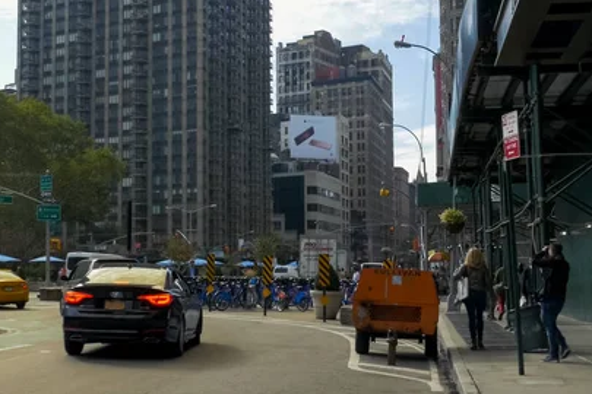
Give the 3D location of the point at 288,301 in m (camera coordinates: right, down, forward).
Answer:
(-0.29, 4.04, 34.63)

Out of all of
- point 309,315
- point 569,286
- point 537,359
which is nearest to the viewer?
point 537,359

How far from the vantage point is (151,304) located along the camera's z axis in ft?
45.8

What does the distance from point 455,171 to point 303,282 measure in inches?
343

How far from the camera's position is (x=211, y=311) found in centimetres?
3354

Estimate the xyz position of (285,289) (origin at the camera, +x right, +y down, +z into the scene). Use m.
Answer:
(-0.41, 3.63, 34.99)

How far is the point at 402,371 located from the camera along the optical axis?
1400cm

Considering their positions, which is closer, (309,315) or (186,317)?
(186,317)

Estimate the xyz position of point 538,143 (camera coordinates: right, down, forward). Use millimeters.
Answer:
(4052, -896, 15198)

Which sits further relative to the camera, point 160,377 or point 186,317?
point 186,317

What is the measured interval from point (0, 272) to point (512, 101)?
20585mm

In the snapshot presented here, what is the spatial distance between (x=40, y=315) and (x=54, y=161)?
50148mm

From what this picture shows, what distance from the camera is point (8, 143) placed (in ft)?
220

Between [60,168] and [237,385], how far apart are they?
6652 cm

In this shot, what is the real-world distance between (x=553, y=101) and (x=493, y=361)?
320 inches

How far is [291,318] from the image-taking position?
93.9 ft

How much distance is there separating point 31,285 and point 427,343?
52031 mm

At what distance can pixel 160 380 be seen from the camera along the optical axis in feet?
38.4

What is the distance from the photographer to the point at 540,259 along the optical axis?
13692mm

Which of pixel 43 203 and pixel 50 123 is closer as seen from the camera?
pixel 43 203

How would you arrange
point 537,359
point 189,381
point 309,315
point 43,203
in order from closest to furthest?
1. point 189,381
2. point 537,359
3. point 309,315
4. point 43,203

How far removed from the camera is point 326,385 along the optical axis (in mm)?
11832

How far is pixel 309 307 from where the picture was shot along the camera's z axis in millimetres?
34936
